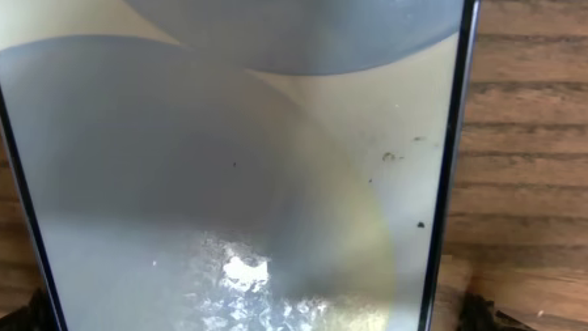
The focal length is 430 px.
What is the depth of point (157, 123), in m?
0.07
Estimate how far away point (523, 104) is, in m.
0.08
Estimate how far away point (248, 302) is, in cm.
8.7
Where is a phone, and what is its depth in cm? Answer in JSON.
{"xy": [227, 73], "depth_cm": 6.8}
